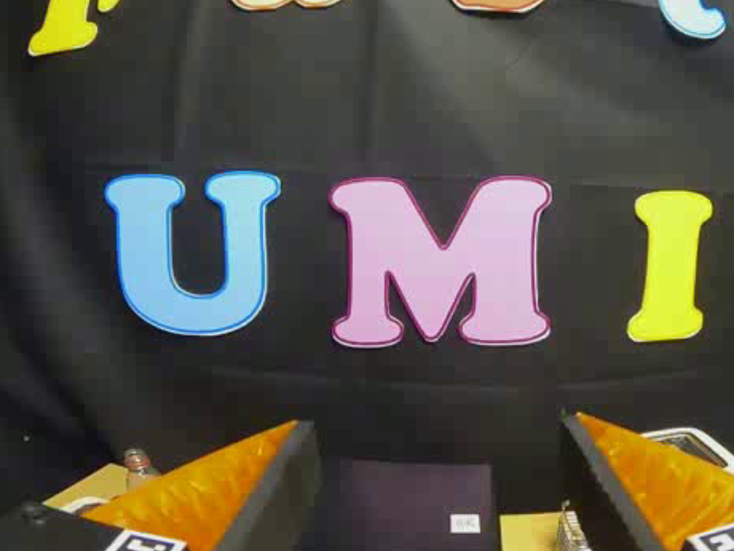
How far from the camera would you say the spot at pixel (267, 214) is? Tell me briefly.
Looks like 803mm.

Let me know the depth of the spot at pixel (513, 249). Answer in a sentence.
It's roughly 761mm from the lens.

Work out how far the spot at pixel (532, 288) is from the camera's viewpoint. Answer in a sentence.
It's 767mm away.

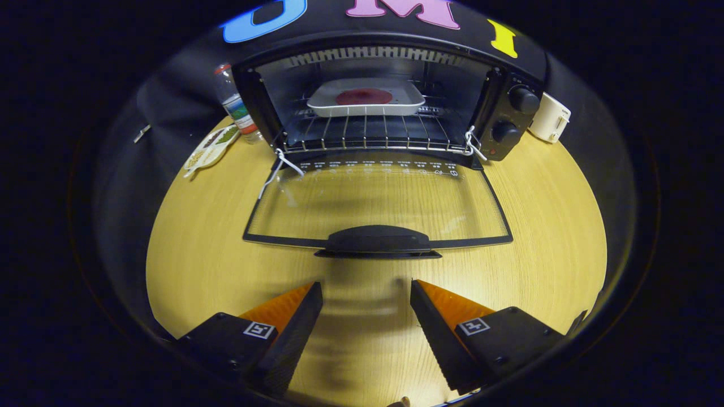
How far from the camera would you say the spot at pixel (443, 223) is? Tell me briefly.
Looks like 195mm.

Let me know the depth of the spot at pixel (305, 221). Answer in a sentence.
It's roughly 199mm from the lens.

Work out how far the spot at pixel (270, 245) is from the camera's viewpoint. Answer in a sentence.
It's 183mm away.

